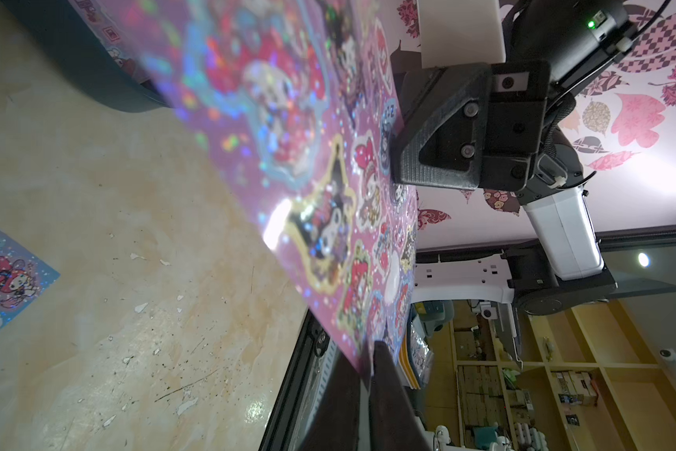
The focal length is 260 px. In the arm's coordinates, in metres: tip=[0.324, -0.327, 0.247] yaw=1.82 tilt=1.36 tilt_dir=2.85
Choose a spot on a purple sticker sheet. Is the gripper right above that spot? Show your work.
Purple sticker sheet: pixel (265, 59)
Going straight down, the gripper lands at: (361, 358)
Error right in the image ≈ -0.081 m
Error up in the image ≈ 0.039 m
Image right, in the arm's axes = (cos(yaw), sin(yaw)) = (cos(1.82), sin(1.82)) = (-0.247, 0.969)
Image up, in the arm's axes = (-sin(yaw), cos(yaw)) = (-0.969, -0.247)
Move = error right * image right + error up * image up = -0.081 * (-0.247, 0.969) + 0.039 * (-0.969, -0.247) = (-0.018, -0.088) m
Target = tip + move = (0.324, -0.327) + (-0.018, -0.088) = (0.306, -0.415) m
Distance to move = sqrt((-0.018)^2 + (-0.088)^2) = 0.090 m
Lined up (within 0.02 m)? 0.090 >= 0.02, so no
